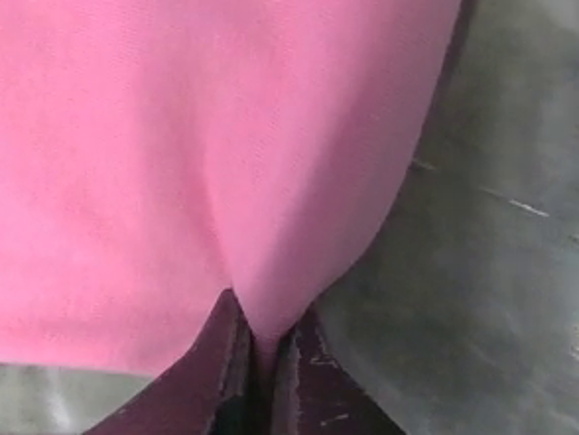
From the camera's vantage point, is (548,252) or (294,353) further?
(548,252)

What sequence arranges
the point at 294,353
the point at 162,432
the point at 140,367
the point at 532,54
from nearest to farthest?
the point at 162,432, the point at 294,353, the point at 532,54, the point at 140,367

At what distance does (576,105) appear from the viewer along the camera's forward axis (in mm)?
135

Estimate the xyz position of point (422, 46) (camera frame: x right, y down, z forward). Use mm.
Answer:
(23, -30, 135)

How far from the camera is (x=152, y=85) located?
14.8 cm

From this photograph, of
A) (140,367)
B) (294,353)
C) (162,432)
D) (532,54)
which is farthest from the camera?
(140,367)

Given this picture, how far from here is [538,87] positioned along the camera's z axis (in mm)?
136

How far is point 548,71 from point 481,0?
17 mm

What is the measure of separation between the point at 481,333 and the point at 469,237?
0.063ft

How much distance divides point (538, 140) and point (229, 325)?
0.064m

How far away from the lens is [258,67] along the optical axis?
0.470 ft

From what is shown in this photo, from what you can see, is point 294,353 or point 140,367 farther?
point 140,367

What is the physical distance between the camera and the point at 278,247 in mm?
144

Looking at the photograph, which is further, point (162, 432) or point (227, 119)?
point (227, 119)

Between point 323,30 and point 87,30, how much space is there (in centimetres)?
4.6

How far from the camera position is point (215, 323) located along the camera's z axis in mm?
126

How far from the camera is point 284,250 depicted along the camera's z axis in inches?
5.66

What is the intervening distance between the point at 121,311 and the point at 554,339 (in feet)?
0.281

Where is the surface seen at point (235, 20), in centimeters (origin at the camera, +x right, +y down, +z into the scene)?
(-1.0, -3.6, 14.3)

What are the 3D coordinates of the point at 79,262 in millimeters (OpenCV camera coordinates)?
(-43, 9, 159)

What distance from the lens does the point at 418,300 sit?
149mm

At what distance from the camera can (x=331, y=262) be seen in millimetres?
145
